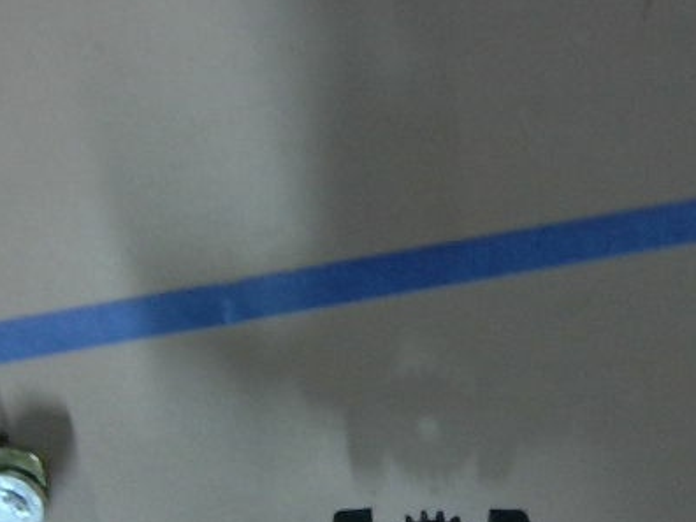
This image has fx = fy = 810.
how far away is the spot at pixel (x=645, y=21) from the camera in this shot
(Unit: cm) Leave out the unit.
16.8
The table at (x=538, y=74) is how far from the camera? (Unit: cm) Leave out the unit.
17.1
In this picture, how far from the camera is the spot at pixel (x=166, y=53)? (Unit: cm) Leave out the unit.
17.1
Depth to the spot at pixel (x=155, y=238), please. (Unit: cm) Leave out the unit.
17.9
